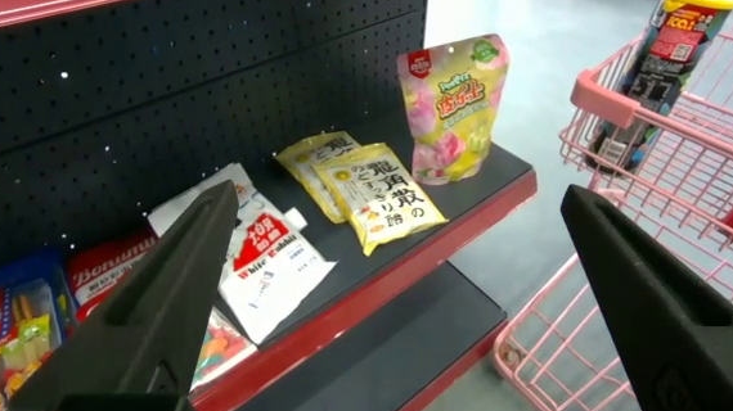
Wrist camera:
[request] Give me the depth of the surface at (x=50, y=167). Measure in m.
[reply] approximately 0.503 meters
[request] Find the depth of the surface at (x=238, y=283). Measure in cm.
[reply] approximately 48.9 centimeters
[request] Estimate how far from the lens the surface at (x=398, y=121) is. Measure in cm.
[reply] approximately 78.0 centimeters
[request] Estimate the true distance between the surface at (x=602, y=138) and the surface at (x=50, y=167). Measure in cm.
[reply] approximately 66.5 centimeters
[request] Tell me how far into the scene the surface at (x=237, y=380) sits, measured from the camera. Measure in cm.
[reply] approximately 45.4 centimeters
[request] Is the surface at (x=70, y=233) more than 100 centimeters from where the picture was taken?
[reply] no
